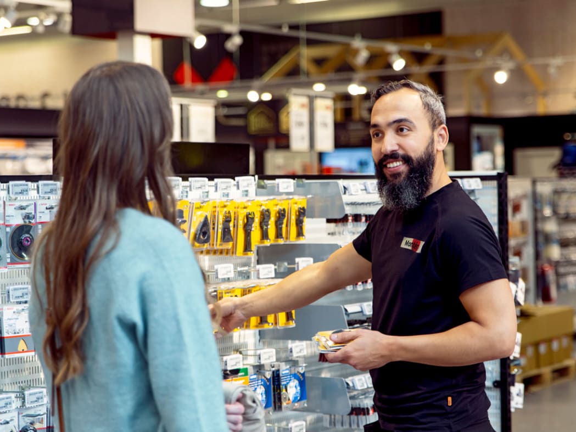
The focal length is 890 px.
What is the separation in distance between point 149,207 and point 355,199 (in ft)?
7.43

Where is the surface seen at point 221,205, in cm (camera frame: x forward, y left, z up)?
(331, 25, 4)

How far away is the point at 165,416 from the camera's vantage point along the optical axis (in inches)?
57.0

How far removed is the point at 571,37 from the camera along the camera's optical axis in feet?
55.8

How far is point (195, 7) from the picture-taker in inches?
591

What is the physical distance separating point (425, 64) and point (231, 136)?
576 centimetres

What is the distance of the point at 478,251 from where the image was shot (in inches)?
87.4

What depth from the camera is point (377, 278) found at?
2434mm

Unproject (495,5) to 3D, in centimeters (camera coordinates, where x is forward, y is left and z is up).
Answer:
(1777, -414, 420)

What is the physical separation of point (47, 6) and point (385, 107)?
1139 centimetres

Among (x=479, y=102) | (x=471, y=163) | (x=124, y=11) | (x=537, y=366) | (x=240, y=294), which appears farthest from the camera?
(x=479, y=102)

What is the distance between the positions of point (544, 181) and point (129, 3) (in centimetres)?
524

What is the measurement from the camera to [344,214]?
3.71m

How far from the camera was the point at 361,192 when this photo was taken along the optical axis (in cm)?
371

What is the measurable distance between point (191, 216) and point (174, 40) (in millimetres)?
17334

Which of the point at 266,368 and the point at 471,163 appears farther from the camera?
the point at 471,163

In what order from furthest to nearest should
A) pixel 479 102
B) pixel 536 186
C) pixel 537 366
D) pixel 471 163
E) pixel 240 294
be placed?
1. pixel 479 102
2. pixel 471 163
3. pixel 536 186
4. pixel 537 366
5. pixel 240 294

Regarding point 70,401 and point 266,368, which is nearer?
point 70,401

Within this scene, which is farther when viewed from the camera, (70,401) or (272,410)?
(272,410)

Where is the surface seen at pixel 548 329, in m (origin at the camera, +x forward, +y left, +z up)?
(7.61, -2.23, -0.97)

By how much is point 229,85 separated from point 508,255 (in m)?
13.1

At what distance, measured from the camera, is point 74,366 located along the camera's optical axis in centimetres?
151

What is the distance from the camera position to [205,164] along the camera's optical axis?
3.54m
